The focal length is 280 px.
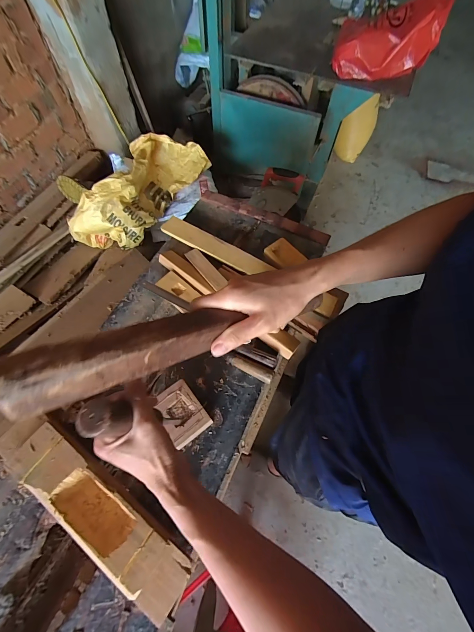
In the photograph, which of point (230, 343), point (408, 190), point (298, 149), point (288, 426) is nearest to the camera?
point (230, 343)

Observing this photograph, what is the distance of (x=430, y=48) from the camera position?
88.9 cm

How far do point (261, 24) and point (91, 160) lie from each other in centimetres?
97.5

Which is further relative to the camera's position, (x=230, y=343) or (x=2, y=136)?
(x=2, y=136)

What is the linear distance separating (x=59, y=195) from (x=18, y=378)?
1355 millimetres

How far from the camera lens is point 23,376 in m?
0.218

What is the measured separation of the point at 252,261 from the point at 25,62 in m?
1.245

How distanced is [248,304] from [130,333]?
0.119 metres

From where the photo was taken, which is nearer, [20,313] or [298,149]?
[20,313]

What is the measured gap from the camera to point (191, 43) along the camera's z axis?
1684 mm

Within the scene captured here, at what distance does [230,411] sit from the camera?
55.9cm

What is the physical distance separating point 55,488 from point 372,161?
2300 mm

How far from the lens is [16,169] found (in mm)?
1174

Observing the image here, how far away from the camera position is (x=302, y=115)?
1.324m

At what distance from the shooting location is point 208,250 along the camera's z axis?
70.2 centimetres

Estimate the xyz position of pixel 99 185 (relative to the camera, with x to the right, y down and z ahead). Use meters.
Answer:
(-0.527, -0.500, 1.059)

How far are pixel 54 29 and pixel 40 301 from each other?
1013 millimetres

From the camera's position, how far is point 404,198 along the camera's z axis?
68.74 inches

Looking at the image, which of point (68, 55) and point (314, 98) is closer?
point (68, 55)

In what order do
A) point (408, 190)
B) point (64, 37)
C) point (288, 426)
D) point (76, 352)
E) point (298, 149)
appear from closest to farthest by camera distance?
point (76, 352) < point (288, 426) < point (64, 37) < point (298, 149) < point (408, 190)

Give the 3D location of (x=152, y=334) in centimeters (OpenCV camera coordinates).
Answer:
(-8.0, 1.8, 26.1)

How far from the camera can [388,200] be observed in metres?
1.746

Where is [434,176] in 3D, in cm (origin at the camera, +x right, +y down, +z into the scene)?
(134.1, -94.3, 186.7)
